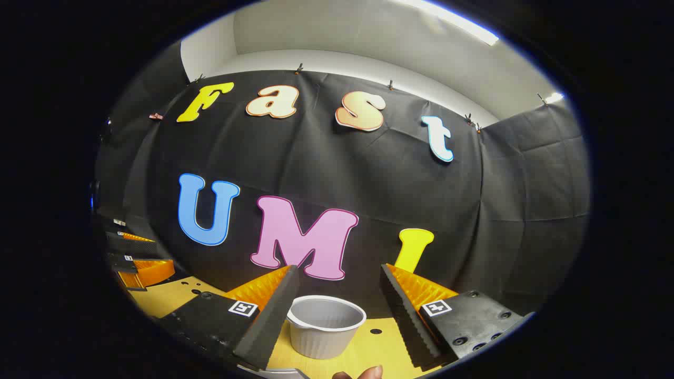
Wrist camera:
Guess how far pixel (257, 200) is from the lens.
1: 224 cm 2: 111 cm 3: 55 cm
3: 55 cm
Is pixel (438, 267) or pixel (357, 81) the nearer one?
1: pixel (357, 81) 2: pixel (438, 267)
2: pixel (438, 267)
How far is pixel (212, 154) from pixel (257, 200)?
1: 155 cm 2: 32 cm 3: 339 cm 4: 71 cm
2: 32 cm
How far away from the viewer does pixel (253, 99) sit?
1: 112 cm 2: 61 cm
2: 61 cm
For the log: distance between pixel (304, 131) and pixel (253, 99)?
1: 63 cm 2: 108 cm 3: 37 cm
3: 37 cm
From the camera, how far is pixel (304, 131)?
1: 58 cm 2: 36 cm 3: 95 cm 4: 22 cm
1: 58 cm
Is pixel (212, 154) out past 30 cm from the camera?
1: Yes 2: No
1: Yes
